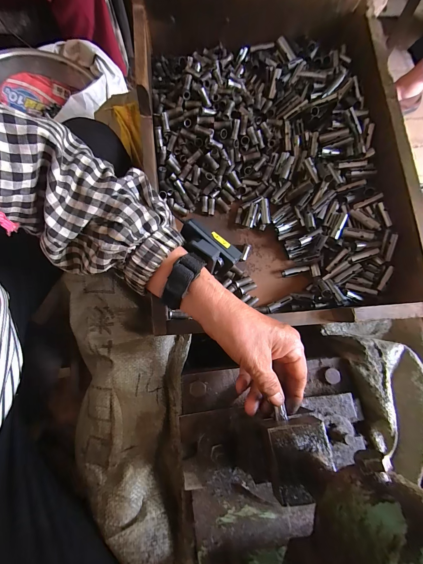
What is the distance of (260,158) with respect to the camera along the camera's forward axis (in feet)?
1.28

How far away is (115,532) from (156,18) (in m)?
0.66

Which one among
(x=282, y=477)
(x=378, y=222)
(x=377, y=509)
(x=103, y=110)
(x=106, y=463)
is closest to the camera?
(x=377, y=509)

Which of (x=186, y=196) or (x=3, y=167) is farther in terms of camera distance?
(x=186, y=196)

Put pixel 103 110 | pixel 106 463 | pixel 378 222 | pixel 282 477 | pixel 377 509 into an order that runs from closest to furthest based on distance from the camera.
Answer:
pixel 377 509 < pixel 282 477 < pixel 106 463 < pixel 378 222 < pixel 103 110

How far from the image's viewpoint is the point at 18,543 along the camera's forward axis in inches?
9.81

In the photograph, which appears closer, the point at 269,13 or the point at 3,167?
the point at 3,167

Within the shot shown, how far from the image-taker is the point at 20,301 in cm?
37.6

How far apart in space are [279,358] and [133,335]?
0.20m

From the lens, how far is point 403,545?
0.330 ft

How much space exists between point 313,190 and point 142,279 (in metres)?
0.27

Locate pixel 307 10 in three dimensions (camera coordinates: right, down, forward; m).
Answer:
(0.132, -0.383, 0.382)

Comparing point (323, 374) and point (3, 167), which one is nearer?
point (3, 167)

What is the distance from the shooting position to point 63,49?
2.076 ft

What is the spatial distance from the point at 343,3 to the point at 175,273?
1.507ft

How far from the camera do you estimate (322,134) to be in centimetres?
38.5

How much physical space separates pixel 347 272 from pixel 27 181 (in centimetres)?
37.1

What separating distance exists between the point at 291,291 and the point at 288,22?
396 mm

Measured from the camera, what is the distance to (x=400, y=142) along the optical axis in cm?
34.7

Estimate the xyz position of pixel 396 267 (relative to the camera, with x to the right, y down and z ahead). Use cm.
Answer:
(23.3, -1.8, 35.3)

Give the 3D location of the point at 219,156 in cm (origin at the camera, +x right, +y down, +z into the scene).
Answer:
(0.9, -17.9, 37.6)

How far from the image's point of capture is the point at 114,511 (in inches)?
11.52

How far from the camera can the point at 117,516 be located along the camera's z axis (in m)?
0.29
